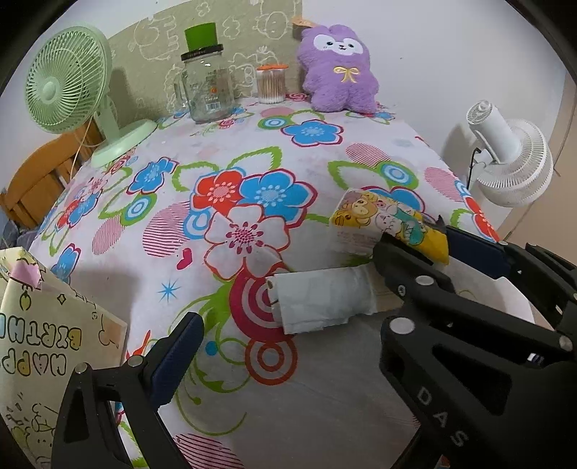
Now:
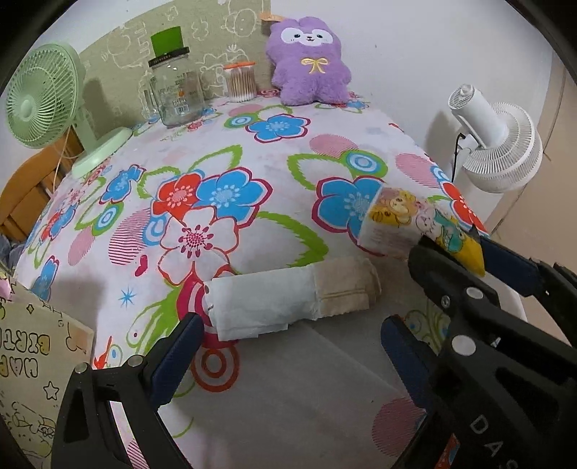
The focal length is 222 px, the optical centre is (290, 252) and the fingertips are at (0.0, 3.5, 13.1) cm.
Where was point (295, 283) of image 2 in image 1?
[351, 281]
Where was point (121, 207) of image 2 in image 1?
[154, 199]
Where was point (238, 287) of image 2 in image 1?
[300, 283]
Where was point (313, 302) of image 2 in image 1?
[368, 298]
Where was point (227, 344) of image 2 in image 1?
[285, 338]
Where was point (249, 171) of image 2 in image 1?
[292, 173]
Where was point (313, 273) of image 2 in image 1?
[366, 273]
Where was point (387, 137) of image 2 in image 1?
[416, 151]
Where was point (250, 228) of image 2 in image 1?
[300, 228]
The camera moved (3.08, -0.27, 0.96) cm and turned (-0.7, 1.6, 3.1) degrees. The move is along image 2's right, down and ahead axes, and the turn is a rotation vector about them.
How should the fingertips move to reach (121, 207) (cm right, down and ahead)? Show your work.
In image 1: (154, 199)
Lens distortion: too large to triangulate
Estimated depth: about 18.9 cm
Right of the camera: about -18.8 cm
Down from the camera: about -4.9 cm
From the fingertips = (right, down, depth) - fingertips = (-18.8, -4.9, 18.9) - (0.0, 3.5, 13.1) = (-18.8, -8.4, 5.8) cm
Between the fingers? no
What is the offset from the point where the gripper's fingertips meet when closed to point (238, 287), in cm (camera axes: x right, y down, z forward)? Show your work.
In image 1: (300, 283)
Lens distortion: small
Corrected for the turn = (300, 283) rotated by (0.7, -1.6, -3.1) degrees = (295, 280)
Shift in x = 295 - 238 = 57 px
Pixels from centre = 295 - 290 = 5 px
Depth = (focal length * move right - pixels from centre * move ahead) / shift = (222 * 3.08 - 5 * 0.96) / 57 = (683.76 - 4.8) / 57 = 678.96 / 57 = 11.9 cm
Right of the camera = (x - centre x) * depth / focal length = (238 - 290) * 11.9 / 222 = -2.8 cm
Down from the camera = (y - centre y) * depth / focal length = (287 - 252) * 11.9 / 222 = 1.9 cm
From the fingertips = (right, down, depth) - fingertips = (-2.8, 1.9, 11.9) - (0.0, 3.5, 13.1) = (-2.8, -1.6, -1.2) cm
Between the fingers? maybe
